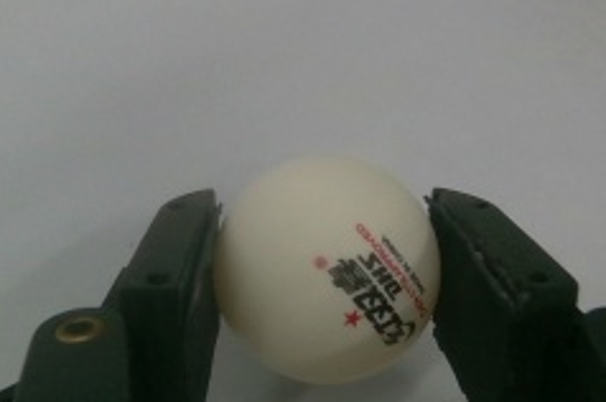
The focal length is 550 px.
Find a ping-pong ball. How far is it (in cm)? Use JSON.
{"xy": [327, 248], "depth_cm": 7.2}
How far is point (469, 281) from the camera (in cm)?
7.7
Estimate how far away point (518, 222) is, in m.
0.141
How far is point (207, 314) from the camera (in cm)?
8.5
